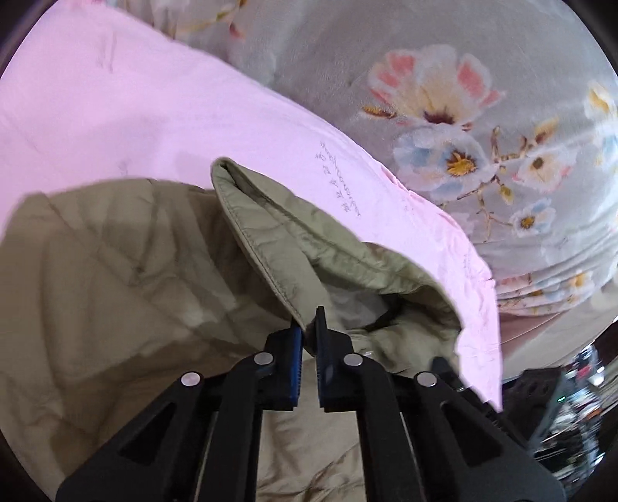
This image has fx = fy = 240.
Compare the depth of the grey floral bedspread at (464,77) and the quilted olive-khaki padded jacket at (116,270). Which is farther? Return JSON. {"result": "grey floral bedspread"}
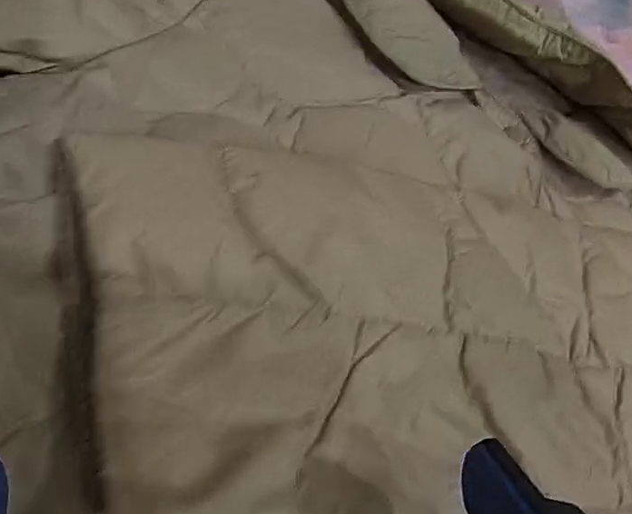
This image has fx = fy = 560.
Compare the depth of the surface at (578,86) and the khaki quilted jacket at (232,258). Which is farther? Return JSON. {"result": "surface at (578,86)"}
